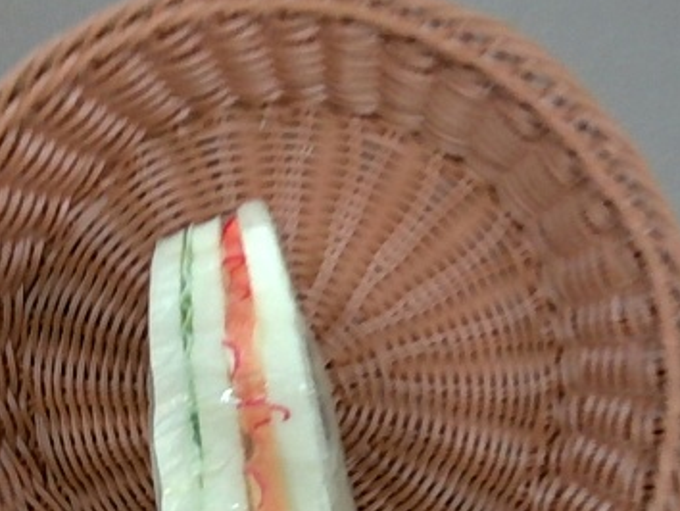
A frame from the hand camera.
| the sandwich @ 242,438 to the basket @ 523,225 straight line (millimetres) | 145 |
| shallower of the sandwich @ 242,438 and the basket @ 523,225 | sandwich |
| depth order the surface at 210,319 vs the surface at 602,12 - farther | surface at 602,12 |
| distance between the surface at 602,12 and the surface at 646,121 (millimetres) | 46 |
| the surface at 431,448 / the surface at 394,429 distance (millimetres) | 16 |
